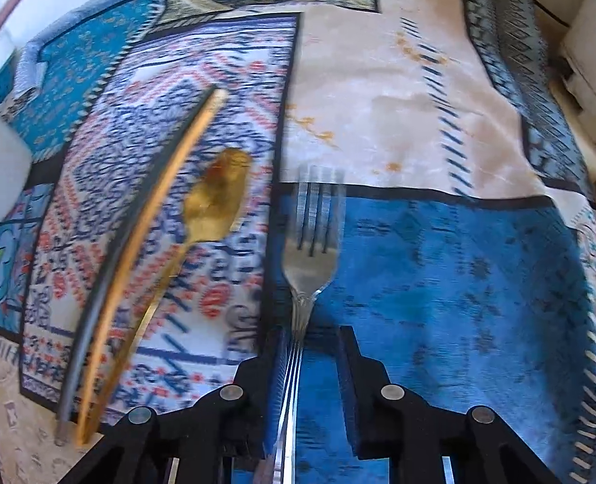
Operator: Which one is closer up, point (240, 418) or the fork at (312, 233)?
Robot: Comparing how far point (240, 418) and the fork at (312, 233) are from the camera, the nearer is point (240, 418).
Operator: Compared with point (527, 114), is point (349, 281) farther from the camera? Reply YES or NO.
Robot: NO.
Operator: Quick one: depth of point (68, 190)?
Robot: In this image, the depth of point (68, 190) is roughly 164 mm.
Operator: Checking: how far is point (354, 229) from my camera right now?
Robot: From the lens, point (354, 229) is about 142 mm away.
Operator: Distance from the fork at (312, 233) to point (68, 190)?
Robot: The Euclidean distance from point (68, 190) to the fork at (312, 233) measures 175 mm.
Operator: depth from camera for point (163, 384)
Robot: Along the camera's viewing axis, point (163, 384) is 120 mm out.
Operator: Estimate the distance between the camera and point (105, 127).
Robot: Point (105, 127) sits 182 mm from the camera.
